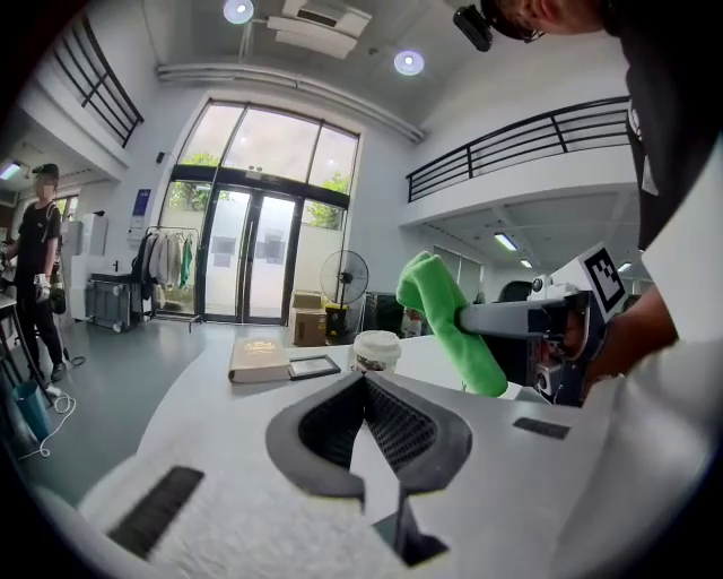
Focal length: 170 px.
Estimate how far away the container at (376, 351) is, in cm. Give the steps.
Actual size ~ 8.5 cm
Edges: (353, 349), (402, 351)
Apparent size = sqrt((402 - 353)**2 + (351 - 349)**2) = 49 px
Depth = focal length * actual size / apparent size = 170 * 8.5 / 49 = 29.5 cm
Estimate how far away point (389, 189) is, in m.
3.48
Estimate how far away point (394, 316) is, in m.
2.94
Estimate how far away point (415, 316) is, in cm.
359.4
